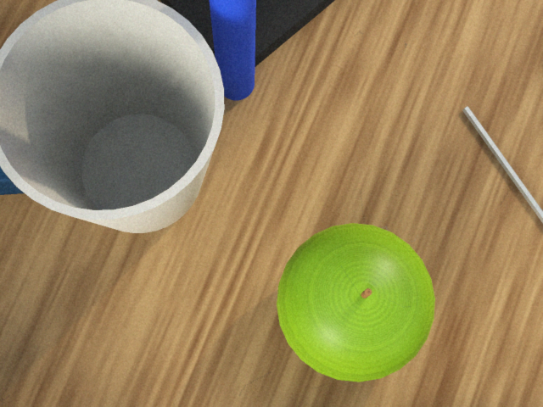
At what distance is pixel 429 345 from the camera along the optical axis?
36.8cm

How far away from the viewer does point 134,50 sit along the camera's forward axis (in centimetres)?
32.6

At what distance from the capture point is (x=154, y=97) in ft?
1.186

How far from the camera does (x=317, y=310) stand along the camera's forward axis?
317 mm

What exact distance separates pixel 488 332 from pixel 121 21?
0.643 ft

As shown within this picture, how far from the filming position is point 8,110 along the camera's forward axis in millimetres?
298

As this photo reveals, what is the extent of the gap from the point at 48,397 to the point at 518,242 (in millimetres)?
208

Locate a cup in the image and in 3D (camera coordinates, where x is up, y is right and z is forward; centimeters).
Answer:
[109,111], at (3.9, -6.8, 37.1)

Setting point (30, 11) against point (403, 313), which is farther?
point (30, 11)

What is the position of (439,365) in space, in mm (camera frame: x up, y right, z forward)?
(-67, 70, 366)

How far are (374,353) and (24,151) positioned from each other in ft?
0.470

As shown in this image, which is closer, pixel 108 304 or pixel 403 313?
pixel 403 313

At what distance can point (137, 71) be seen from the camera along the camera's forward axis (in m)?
0.342

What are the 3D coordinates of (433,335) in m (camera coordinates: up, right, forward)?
(-0.055, 0.068, 0.369)

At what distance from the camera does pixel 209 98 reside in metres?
0.304

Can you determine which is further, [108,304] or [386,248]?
[108,304]

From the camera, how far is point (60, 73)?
324 mm

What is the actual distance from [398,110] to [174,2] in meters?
0.109
